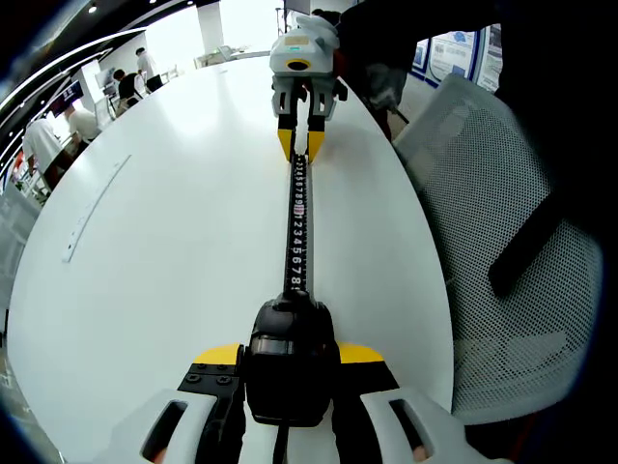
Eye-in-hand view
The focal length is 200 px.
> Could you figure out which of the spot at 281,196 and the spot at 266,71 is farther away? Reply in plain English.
The more distant is the spot at 266,71.
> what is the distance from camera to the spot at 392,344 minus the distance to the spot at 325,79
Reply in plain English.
Depth difference is -5.0 centimetres.
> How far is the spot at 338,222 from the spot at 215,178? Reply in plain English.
roughly 18.4 centimetres
